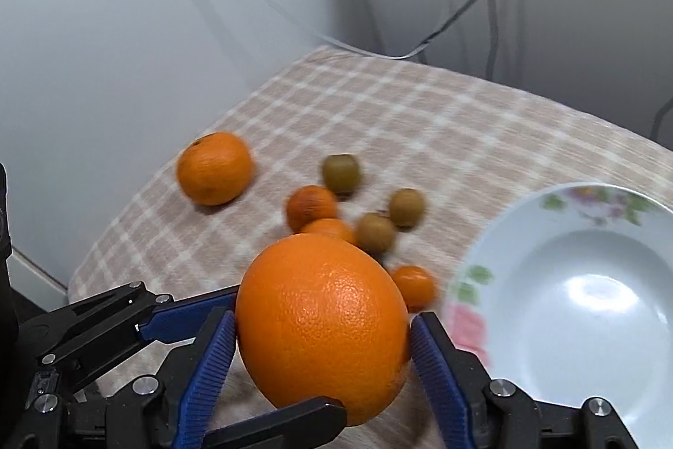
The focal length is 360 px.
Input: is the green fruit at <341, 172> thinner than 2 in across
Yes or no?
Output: yes
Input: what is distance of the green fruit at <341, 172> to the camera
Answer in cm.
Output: The camera is separated from the green fruit at <341, 172> by 26.8 cm.
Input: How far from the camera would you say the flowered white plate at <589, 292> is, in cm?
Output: In camera coordinates, the flowered white plate at <589, 292> has a depth of 16.1 cm.
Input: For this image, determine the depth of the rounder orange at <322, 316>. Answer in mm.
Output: The camera sees the rounder orange at <322, 316> at a depth of 106 mm.
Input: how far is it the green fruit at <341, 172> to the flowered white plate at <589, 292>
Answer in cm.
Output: The actual distance between the green fruit at <341, 172> and the flowered white plate at <589, 292> is close to 19.3 cm.
